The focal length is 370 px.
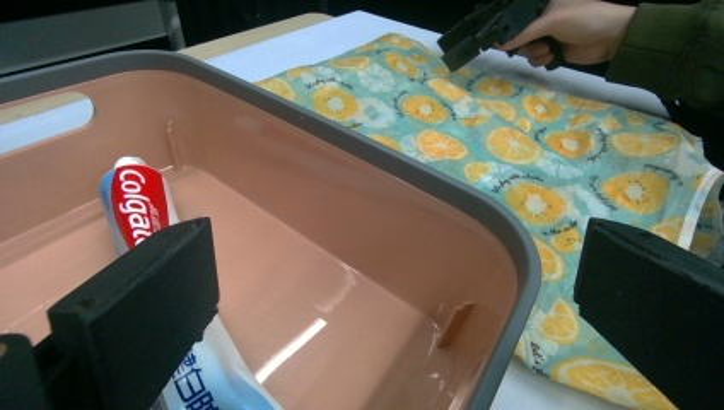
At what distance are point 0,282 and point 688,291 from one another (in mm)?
292

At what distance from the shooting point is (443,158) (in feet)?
1.084

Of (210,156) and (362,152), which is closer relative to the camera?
(362,152)

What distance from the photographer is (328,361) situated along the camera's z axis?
189 mm

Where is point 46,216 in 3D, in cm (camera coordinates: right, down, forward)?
(-19.9, 0.7, 23.2)

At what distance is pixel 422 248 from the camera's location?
0.187m

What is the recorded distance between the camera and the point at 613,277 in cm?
7.6

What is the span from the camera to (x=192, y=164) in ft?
0.923

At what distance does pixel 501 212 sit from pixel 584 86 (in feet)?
1.397

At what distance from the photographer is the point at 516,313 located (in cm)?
12.1

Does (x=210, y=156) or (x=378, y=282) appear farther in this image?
(x=210, y=156)

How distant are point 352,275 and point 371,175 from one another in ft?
0.238

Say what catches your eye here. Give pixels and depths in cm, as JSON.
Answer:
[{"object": "toothpaste tube", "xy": [137, 212], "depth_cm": 19.2}, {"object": "tray wall", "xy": [478, 231], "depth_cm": 15.8}]

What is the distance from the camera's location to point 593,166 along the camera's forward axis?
32.9 cm

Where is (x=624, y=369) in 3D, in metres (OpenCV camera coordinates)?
(0.141, 0.088, 0.197)

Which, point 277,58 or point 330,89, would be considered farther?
point 277,58

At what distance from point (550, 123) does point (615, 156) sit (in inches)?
2.80

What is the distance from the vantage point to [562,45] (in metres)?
0.418
